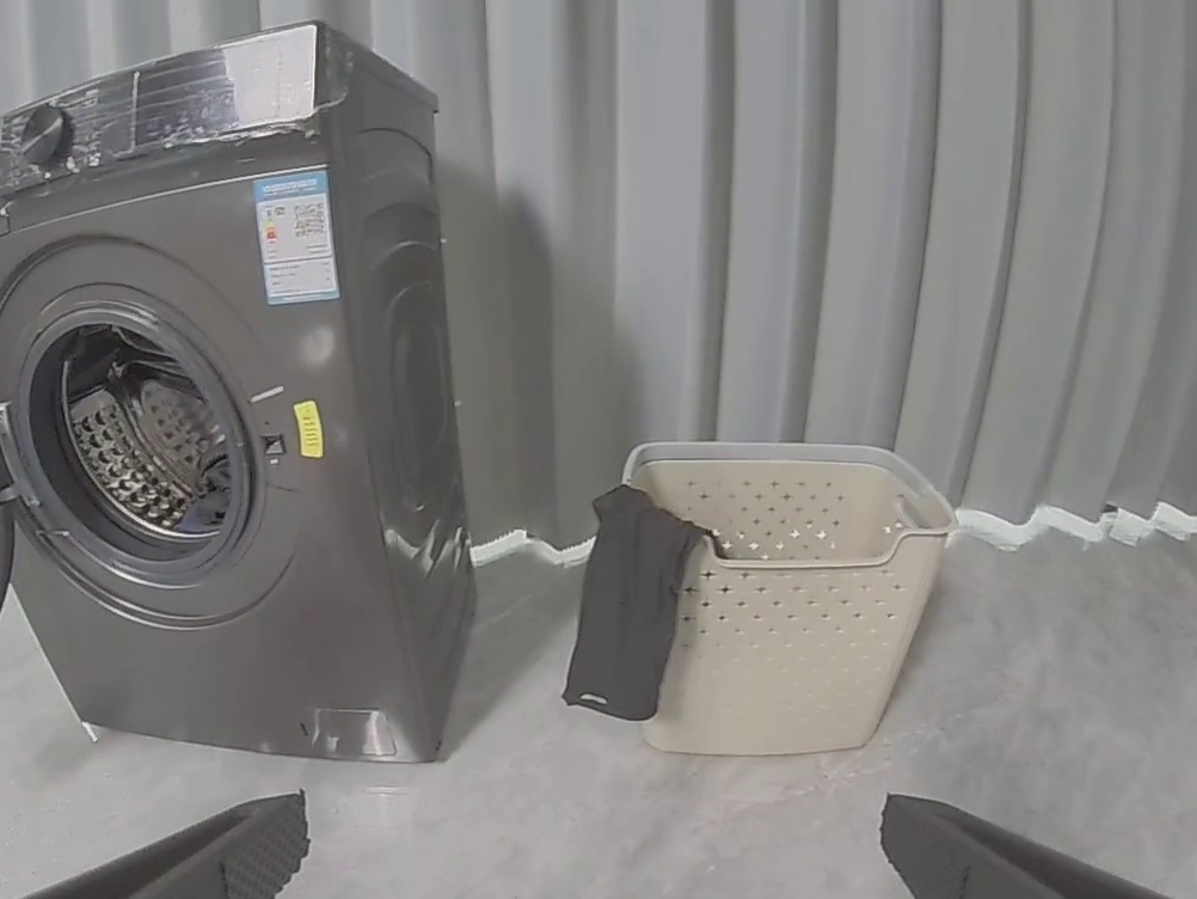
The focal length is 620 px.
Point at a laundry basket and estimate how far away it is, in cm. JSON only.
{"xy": [798, 622], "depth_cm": 68.0}
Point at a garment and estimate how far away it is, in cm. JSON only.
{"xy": [646, 545], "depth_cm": 63.4}
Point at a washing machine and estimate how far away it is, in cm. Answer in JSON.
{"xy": [177, 398], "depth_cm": 88.9}
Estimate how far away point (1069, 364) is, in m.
1.093
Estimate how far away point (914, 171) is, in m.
0.958
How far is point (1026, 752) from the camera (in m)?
0.733
